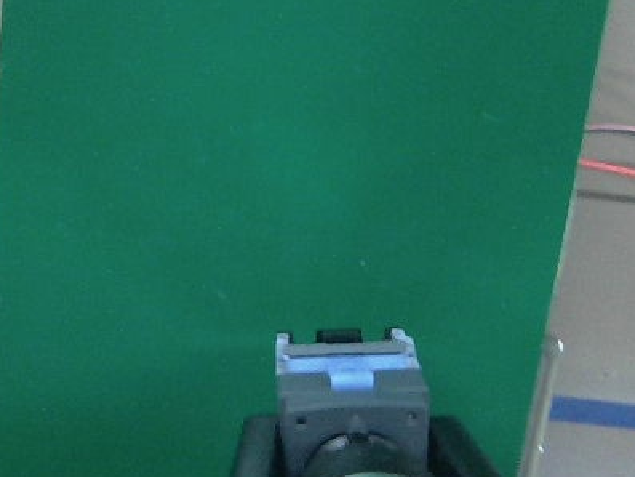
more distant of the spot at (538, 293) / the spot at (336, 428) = spot at (538, 293)
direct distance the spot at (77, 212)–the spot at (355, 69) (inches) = 3.1
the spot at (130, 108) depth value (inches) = 7.2
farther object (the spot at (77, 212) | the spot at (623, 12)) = spot at (623, 12)
